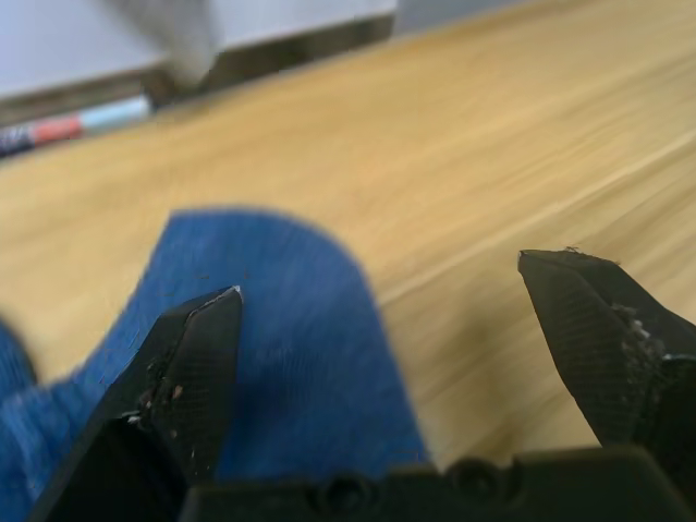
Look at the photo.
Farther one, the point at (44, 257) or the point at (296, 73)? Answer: point at (296, 73)
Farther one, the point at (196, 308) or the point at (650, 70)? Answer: point at (650, 70)
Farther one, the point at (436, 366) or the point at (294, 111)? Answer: point at (294, 111)
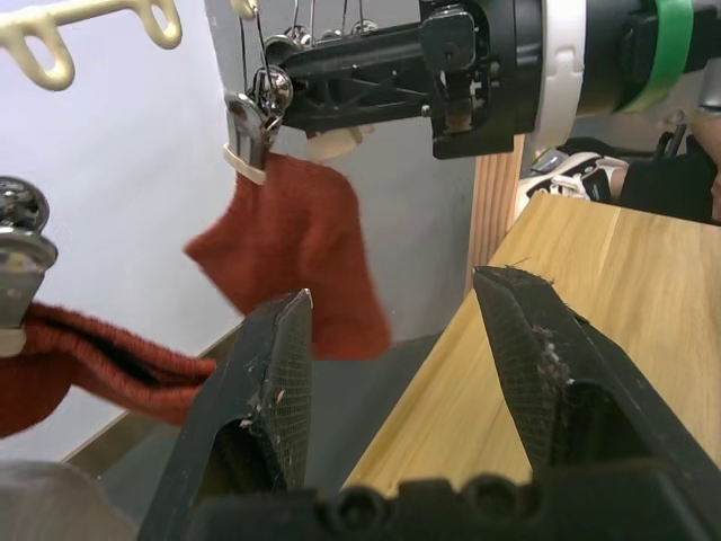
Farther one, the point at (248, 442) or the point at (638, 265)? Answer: point at (638, 265)
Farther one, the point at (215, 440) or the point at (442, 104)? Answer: point at (442, 104)
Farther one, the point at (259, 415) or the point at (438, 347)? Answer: point at (438, 347)
